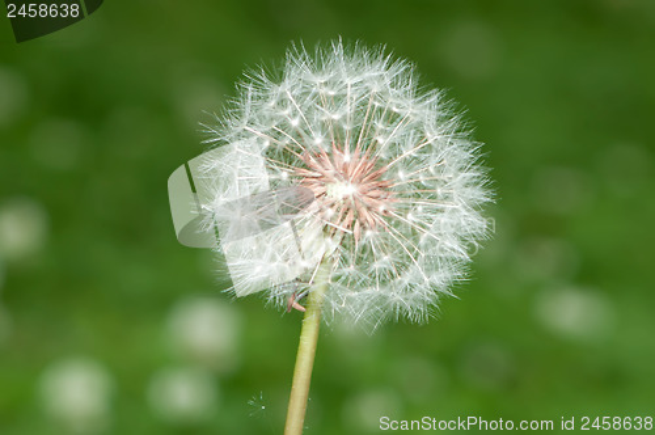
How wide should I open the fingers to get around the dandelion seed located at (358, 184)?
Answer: 4.3 cm.
